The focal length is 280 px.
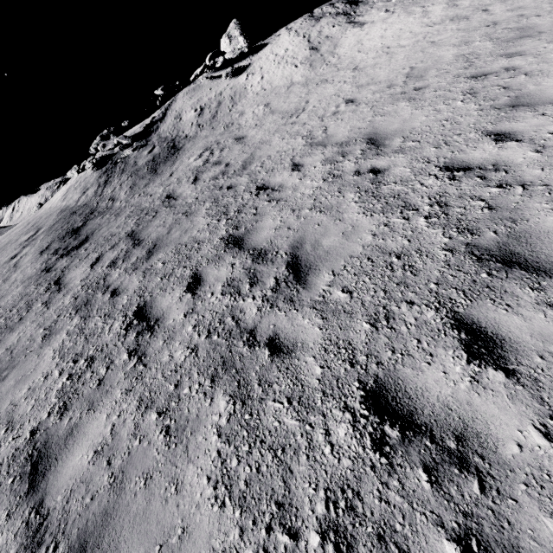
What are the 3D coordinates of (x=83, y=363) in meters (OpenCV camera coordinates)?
(-3.01, 1.36, 4.32)

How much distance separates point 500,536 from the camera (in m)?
1.68

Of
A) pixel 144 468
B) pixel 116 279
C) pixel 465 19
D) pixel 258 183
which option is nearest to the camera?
pixel 144 468

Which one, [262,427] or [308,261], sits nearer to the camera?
[262,427]

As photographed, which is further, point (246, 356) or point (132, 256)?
point (132, 256)

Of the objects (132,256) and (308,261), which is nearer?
(308,261)

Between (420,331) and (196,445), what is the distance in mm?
2512

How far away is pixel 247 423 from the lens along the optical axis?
2.73m

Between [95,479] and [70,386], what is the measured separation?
1.71m

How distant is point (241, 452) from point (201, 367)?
1201 mm

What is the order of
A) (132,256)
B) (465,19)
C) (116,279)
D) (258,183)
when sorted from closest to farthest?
(116,279)
(132,256)
(258,183)
(465,19)

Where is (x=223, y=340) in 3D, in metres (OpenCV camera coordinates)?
(-0.70, 0.85, 3.67)

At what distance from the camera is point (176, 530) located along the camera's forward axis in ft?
7.48

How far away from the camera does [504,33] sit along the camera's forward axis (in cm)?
784

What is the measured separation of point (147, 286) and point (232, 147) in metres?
7.54

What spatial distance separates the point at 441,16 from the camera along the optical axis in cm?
1114

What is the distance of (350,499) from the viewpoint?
205 cm

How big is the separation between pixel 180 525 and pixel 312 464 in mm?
1210

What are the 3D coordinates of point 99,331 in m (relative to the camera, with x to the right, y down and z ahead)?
(-3.09, 0.96, 4.83)

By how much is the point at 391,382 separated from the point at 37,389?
506 centimetres

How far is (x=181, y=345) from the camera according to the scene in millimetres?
3868

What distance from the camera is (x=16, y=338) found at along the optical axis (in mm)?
5660

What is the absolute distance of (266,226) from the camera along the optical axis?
5.52m
